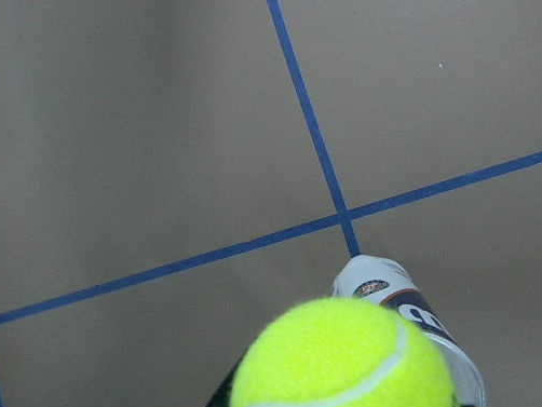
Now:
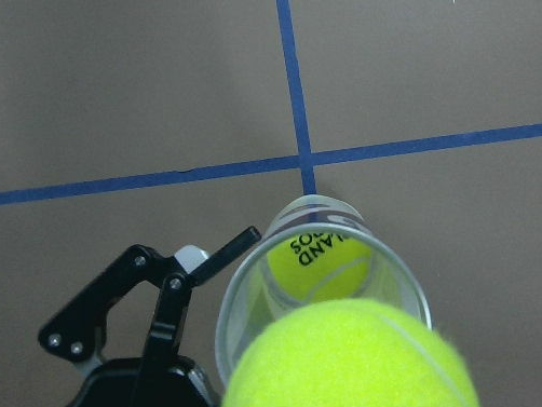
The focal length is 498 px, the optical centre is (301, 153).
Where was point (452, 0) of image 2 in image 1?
[440, 64]
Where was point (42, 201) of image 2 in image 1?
[143, 283]
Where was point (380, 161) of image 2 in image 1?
[404, 208]
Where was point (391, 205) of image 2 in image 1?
[419, 242]
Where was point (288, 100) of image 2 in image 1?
[320, 171]
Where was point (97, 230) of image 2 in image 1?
[190, 299]
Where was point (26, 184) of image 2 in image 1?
[129, 271]
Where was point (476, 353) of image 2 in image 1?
[512, 353]
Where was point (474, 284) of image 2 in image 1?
[500, 296]
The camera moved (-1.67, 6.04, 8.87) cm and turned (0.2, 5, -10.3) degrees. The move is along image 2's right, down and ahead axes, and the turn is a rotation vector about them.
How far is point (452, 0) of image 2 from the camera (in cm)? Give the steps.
Match in image 1: (440, 64)
Lens distortion: small
With the camera's turn undone = (440, 64) rotated by (-0.2, -5, 10.3) degrees = (407, 90)
Disparity in y = 90 - 0 = 90 px
Pixels from centre = 90 - 153 = -63 px
Depth = (focal length * move down - pixels from centre * move ahead) / disparity = (498 * 6.04 - (-63) * 8.87) / 90 = (3007.92 - (-558.81)) / 90 = 3566.73 / 90 = 39.6 cm
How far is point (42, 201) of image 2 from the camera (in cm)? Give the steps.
Match in image 1: (143, 283)
Lens distortion: small
With the camera's turn undone = (143, 283) rotated by (-0.2, -5, 10.3) degrees = (72, 254)
Disparity in y = 254 - 201 = 53 px
Pixels from centre = 254 - 153 = 101 px
Depth = (focal length * move down - pixels from centre * move ahead) / disparity = (498 * 6.04 - 101 * 8.87) / 53 = (3007.92 - 895.87) / 53 = 2112.05 / 53 = 39.9 cm
